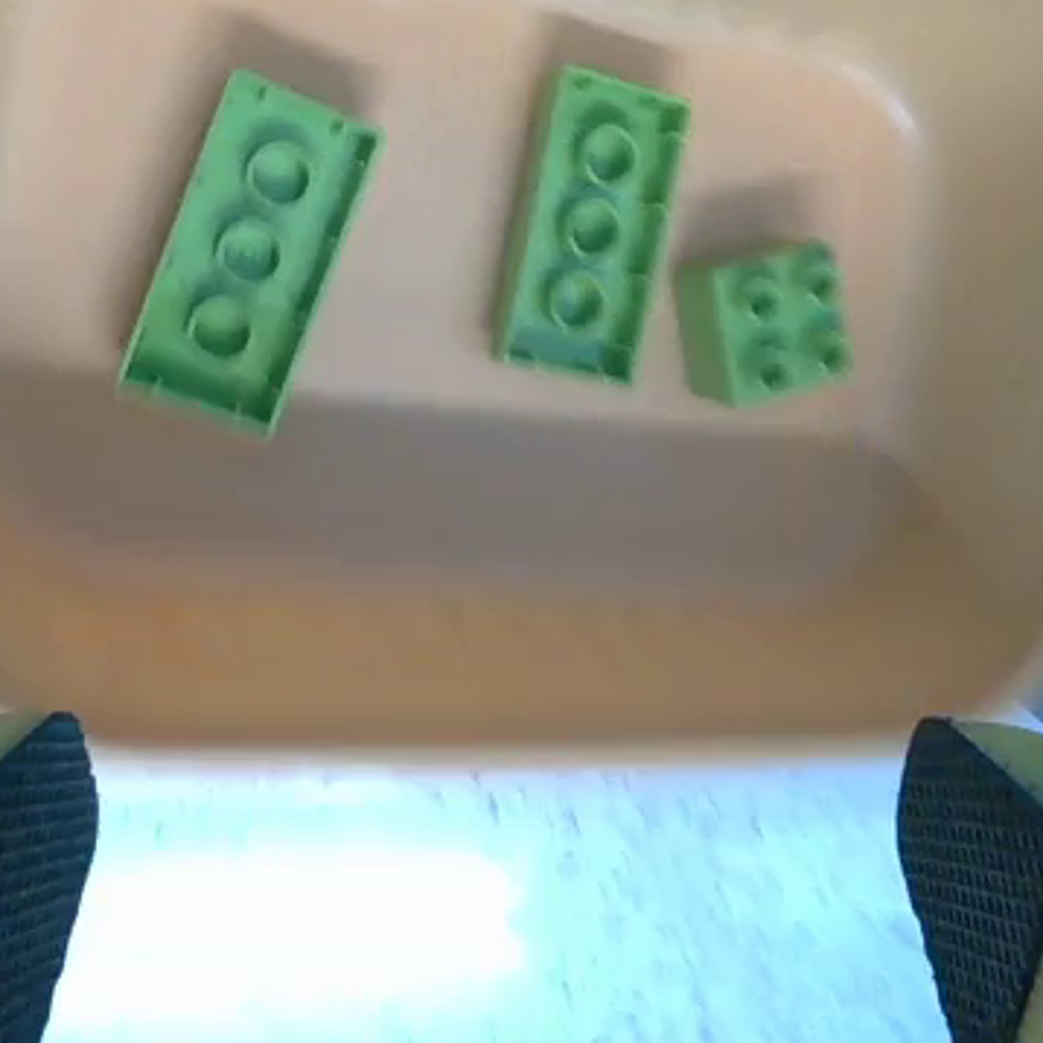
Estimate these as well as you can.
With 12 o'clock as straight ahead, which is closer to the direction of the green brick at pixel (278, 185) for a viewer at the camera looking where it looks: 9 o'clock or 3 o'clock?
9 o'clock.
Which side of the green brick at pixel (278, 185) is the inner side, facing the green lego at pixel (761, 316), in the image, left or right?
Right.
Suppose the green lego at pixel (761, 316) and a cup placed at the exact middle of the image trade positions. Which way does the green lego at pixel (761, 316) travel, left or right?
Left.
